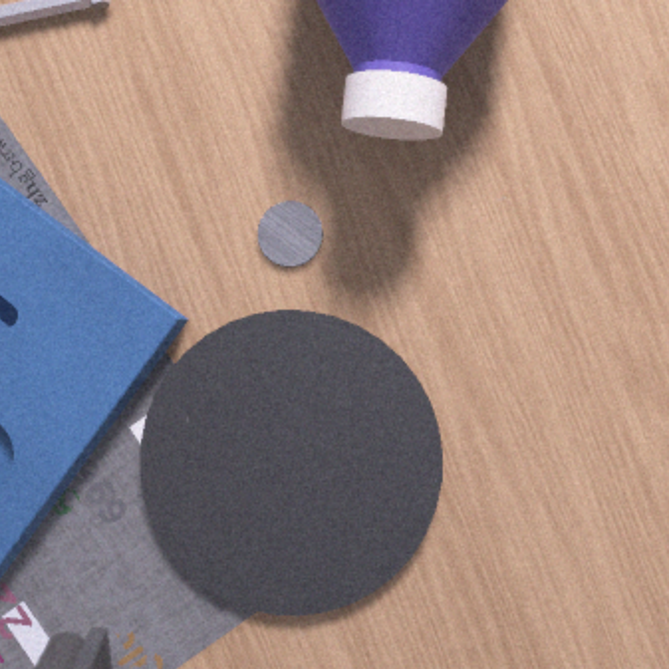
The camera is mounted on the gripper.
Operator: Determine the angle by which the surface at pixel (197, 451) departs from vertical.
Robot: 90°.
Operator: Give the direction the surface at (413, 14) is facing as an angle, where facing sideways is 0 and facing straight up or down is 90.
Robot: 54°.
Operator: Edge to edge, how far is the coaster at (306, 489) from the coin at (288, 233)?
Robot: 14mm.
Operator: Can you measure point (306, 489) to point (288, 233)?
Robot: 84mm.
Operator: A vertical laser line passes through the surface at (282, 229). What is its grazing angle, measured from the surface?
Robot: 90°.
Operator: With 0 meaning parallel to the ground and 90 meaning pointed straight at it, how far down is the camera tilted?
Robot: 83°.
